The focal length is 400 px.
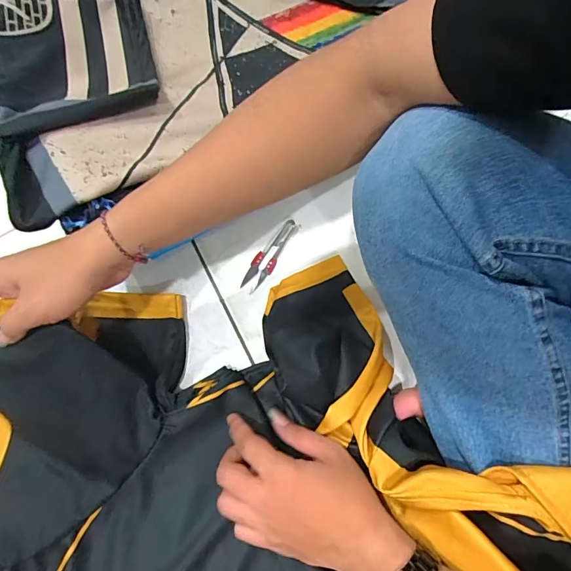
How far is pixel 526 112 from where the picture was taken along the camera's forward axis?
0.231m

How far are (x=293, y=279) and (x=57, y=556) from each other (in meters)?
0.337

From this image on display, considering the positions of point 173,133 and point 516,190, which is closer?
point 516,190

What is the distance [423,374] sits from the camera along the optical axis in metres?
0.312

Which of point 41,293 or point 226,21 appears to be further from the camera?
point 226,21

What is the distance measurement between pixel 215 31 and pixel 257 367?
395 millimetres

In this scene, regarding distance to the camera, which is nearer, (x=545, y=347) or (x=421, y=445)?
(x=545, y=347)

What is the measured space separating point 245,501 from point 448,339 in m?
0.208

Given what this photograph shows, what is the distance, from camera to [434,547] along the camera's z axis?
0.308 meters

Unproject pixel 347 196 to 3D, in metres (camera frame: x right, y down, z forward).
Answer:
(0.077, -0.110, 0.498)

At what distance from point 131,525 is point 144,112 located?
15.29 inches

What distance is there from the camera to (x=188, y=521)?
0.371m

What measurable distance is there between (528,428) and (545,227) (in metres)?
0.138

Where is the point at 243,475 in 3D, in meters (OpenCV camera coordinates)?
(-0.035, 0.158, 0.335)

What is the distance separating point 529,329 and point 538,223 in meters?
0.065

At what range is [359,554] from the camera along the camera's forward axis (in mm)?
287

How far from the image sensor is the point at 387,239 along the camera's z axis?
0.876 feet

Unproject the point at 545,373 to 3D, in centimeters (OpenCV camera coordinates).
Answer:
(16.7, 5.6, 25.7)

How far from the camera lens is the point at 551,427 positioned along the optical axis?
0.889 feet

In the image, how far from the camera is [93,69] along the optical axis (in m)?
0.415

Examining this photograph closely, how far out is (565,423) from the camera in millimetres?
269

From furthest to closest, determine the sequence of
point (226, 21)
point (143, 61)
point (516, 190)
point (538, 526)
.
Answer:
point (226, 21), point (143, 61), point (538, 526), point (516, 190)

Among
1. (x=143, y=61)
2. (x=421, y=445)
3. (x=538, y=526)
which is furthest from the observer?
(x=143, y=61)
